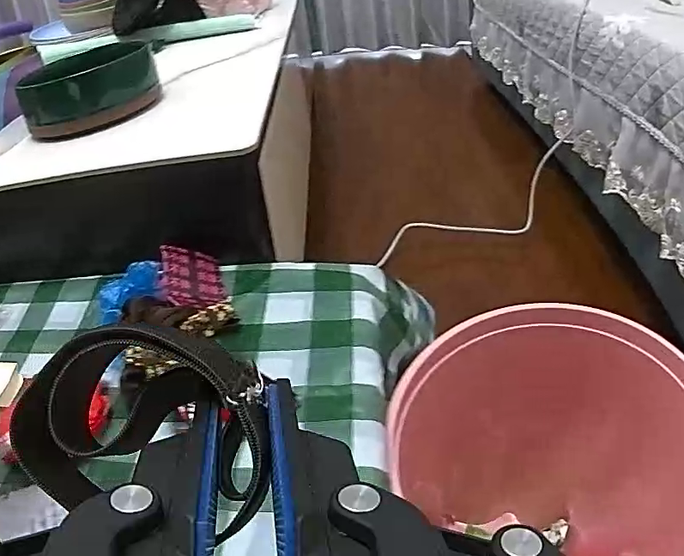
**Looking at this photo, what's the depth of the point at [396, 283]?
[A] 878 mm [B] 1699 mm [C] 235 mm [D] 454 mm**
[D] 454 mm

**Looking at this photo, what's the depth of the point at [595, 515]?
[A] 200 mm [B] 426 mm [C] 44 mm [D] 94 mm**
[B] 426 mm

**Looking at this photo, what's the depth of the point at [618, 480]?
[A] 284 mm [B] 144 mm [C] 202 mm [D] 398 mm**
[D] 398 mm

